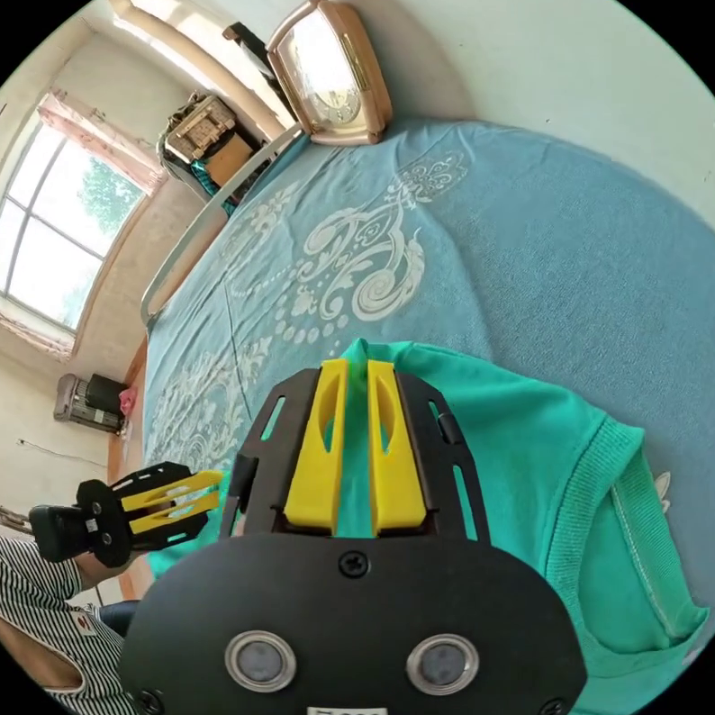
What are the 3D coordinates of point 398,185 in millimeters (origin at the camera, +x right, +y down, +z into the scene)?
(67, -283, 358)

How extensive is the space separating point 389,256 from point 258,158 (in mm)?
763

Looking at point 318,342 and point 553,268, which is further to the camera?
point 318,342

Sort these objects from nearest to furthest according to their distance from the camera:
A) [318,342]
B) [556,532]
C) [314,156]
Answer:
[556,532]
[318,342]
[314,156]

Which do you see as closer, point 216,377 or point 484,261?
point 484,261

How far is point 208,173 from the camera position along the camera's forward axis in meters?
1.721

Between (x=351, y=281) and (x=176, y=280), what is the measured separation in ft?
11.708

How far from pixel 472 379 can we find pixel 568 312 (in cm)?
10.9

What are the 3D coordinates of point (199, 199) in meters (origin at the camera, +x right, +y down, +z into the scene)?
(-1.847, -1.885, 2.310)

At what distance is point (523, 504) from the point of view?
14.0 cm

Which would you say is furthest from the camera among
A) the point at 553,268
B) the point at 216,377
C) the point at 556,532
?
the point at 216,377

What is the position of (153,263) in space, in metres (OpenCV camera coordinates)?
(-2.598, -1.239, 2.489)

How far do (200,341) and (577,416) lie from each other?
0.664 m

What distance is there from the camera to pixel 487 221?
0.247 m

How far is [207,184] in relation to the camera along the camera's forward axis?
1.791 metres

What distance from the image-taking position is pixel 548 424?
0.476ft

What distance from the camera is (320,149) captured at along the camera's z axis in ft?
2.089

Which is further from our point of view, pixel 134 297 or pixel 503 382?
pixel 134 297

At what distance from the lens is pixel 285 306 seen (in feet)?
1.280

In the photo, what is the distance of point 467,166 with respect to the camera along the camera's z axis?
0.296 m

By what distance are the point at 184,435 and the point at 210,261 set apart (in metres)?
0.577

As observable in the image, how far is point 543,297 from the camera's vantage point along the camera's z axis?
0.621 feet

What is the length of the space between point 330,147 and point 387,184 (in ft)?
1.391
